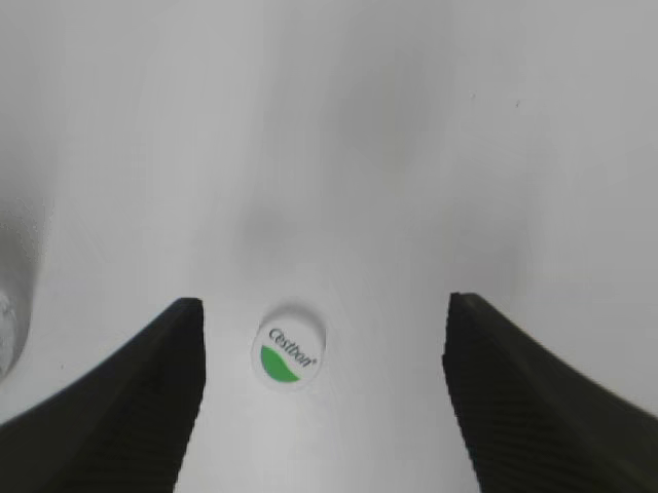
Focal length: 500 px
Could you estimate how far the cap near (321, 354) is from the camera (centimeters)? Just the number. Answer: 21.8
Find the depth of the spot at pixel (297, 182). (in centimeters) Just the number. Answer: 22.5
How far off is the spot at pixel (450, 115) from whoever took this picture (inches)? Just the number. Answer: 8.9
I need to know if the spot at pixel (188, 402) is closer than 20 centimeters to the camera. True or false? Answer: true
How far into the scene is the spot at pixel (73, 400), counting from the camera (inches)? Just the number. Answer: 3.1
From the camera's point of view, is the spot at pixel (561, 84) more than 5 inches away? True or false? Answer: true
